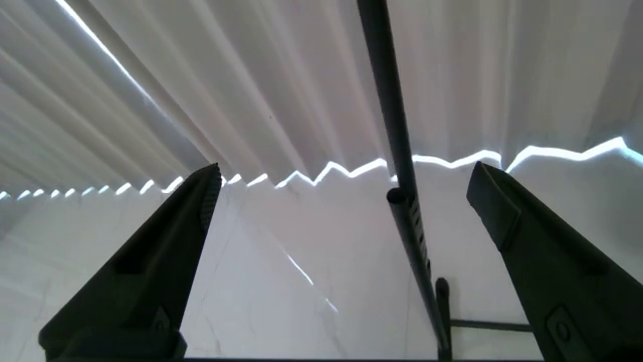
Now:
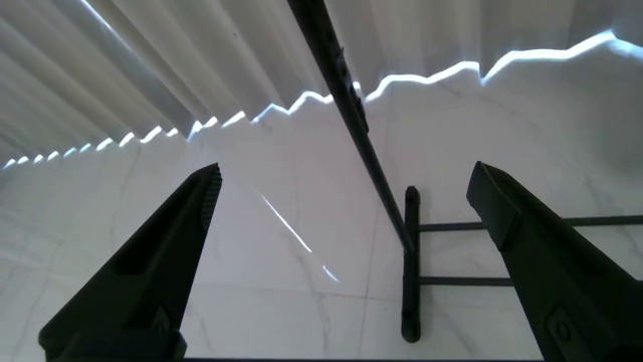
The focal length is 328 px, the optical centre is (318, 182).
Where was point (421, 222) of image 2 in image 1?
[452, 316]
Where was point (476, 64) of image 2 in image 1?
[497, 155]
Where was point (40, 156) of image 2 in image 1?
[57, 191]
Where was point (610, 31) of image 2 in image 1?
[621, 140]
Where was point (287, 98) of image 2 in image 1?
[312, 168]
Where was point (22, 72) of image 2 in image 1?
[54, 125]
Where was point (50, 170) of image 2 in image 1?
[66, 207]
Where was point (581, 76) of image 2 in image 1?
[595, 179]
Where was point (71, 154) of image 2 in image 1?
[89, 194]
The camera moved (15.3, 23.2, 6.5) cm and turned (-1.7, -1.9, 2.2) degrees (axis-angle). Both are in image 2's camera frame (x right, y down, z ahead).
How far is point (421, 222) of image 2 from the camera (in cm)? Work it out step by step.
Match in image 1: (452, 316)
Lens distortion: small
Corrected for the turn = (452, 316) rotated by (1.7, 1.9, -2.2) degrees = (468, 301)
Disparity in y = 301 − 222 = 79 px
Pixels from centre = 301 − 182 = 119 px
Depth = (focal length × move down − pixels from centre × move ahead) / disparity = (328 × 23.2 − 119 × 6.5) / 79 = (7609.6 − 773.5) / 79 = 6836.1 / 79 = 86.5 cm
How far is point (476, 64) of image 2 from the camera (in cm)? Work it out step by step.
Match in image 1: (497, 155)
Lens distortion: small
Corrected for the turn = (497, 155) rotated by (1.7, 1.9, -2.2) degrees = (511, 137)
Disparity in y = 137 − 64 = 73 px
Pixels from centre = 137 − 182 = -45 px
Depth = (focal length × move down − pixels from centre × move ahead) / disparity = (328 × 23.2 − (-45) × 6.5) / 73 = (7609.6 − (-292.5)) / 73 = 7902.1 / 73 = 108.2 cm
